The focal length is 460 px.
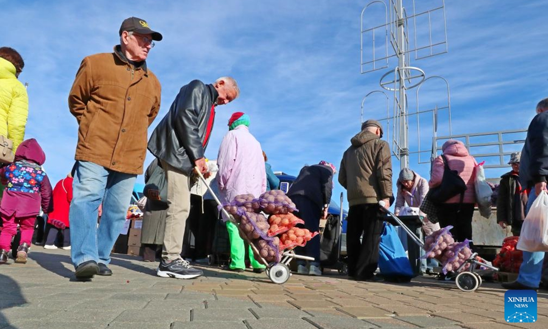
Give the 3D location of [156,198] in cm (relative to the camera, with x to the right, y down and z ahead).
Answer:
(-162, 48, 638)

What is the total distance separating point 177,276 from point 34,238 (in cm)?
1108

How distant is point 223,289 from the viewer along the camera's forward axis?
343 cm

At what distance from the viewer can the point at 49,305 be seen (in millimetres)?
2383

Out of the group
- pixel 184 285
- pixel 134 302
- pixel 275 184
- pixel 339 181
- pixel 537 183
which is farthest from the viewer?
pixel 275 184

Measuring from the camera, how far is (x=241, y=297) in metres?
3.03

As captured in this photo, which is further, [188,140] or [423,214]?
[423,214]

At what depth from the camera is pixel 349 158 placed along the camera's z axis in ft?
19.3

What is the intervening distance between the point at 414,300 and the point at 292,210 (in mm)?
1574

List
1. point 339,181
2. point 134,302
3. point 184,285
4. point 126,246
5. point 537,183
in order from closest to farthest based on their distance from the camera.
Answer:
point 134,302
point 184,285
point 537,183
point 339,181
point 126,246

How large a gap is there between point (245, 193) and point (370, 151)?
165 cm

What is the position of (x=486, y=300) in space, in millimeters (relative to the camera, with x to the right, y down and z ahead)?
(1644, 1054, 3578)

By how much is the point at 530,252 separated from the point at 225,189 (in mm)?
3506

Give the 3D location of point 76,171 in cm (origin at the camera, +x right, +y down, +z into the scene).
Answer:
(-162, 5, 380)

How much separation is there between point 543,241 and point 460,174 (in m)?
2.27

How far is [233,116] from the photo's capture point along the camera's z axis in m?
6.31

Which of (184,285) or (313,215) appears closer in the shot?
(184,285)

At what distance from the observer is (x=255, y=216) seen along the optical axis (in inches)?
175

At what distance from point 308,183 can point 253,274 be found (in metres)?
1.52

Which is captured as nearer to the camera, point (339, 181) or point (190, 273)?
point (190, 273)

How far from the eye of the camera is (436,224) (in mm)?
7750

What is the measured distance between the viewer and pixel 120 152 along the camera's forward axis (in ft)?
12.9

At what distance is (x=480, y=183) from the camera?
5.87 meters
